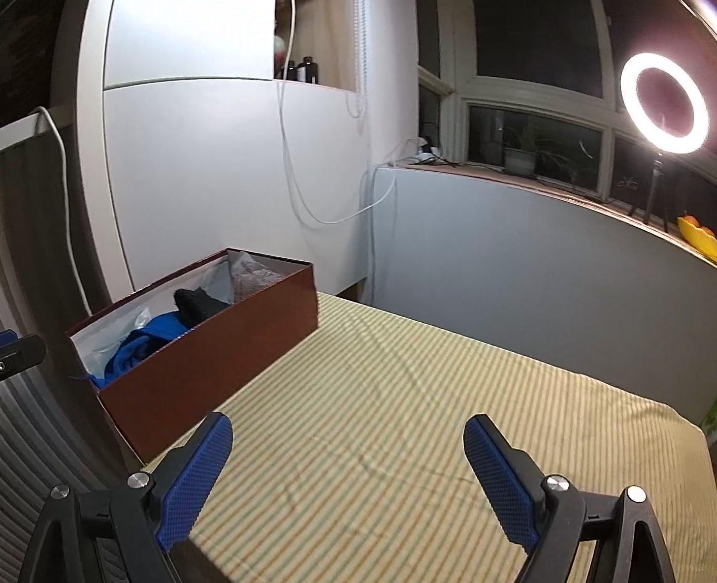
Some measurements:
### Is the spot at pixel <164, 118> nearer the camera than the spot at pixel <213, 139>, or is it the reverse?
The spot at pixel <164, 118>, by the look of it.

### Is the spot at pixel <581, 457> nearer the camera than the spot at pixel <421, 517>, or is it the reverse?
The spot at pixel <421, 517>, by the look of it.

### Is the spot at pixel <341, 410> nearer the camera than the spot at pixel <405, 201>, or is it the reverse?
The spot at pixel <341, 410>, by the look of it.

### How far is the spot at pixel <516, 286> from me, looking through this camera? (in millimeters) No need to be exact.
The spot at pixel <516, 286> sits about 669 mm away.

